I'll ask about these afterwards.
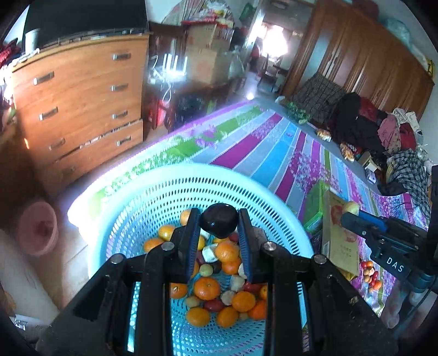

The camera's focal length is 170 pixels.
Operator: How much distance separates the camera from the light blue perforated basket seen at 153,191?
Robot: 267 mm
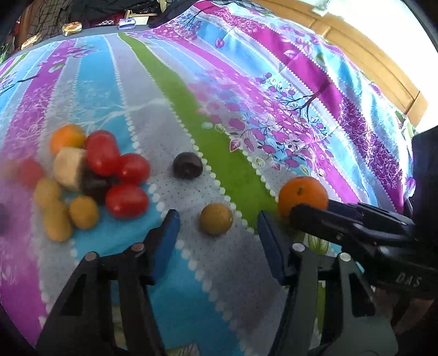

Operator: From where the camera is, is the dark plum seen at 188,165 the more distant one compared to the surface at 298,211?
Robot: yep
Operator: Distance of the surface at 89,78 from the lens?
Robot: 182 mm
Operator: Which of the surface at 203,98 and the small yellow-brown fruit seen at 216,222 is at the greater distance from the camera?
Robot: the surface at 203,98
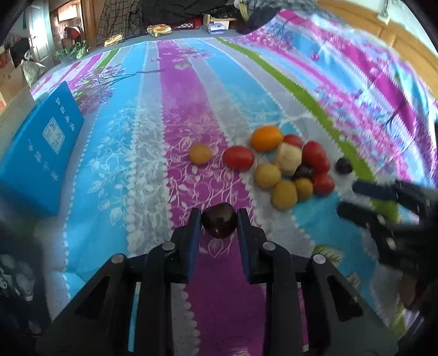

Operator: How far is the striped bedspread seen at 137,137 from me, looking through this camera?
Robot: 187 mm
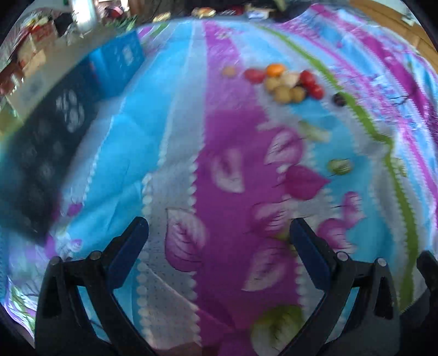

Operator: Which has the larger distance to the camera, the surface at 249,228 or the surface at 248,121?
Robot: the surface at 248,121
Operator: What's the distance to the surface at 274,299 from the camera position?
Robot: 86 mm
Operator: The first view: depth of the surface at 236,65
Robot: 1607 mm
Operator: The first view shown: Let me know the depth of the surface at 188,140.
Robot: 526 mm
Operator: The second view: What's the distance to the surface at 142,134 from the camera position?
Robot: 157 mm
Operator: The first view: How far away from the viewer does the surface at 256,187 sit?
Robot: 328 mm
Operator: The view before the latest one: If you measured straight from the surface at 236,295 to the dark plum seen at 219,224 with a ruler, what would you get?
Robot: 60 mm
